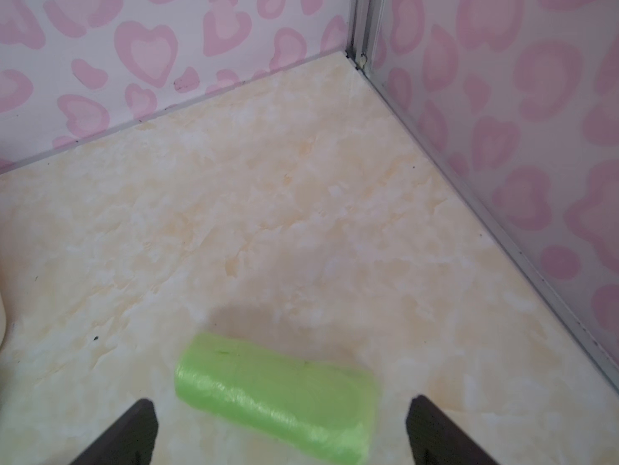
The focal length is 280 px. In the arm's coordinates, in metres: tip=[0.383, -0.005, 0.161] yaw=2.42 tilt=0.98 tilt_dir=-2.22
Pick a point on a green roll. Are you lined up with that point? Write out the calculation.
Green roll: pixel (312, 403)
Where the gripper would land, going straight down: (295, 419)
Error right in the image ≈ 0.012 m
Error up in the image ≈ 0.009 m
Image right, in the arm's axes = (cos(yaw), sin(yaw)) = (cos(2.42), sin(2.42)) = (-0.751, 0.661)
Image up, in the arm's axes = (-sin(yaw), cos(yaw)) = (-0.661, -0.751)
Move = error right * image right + error up * image up = 0.012 * (-0.751, 0.661) + 0.009 * (-0.661, -0.751) = (-0.015, 0.001) m
Target = tip + move = (0.383, -0.005) + (-0.015, 0.001) = (0.368, -0.004) m
Length of the move = sqrt((-0.015)^2 + 0.001^2) = 0.015 m
Lined up (within 0.02 m)? 0.015 < 0.02, so yes
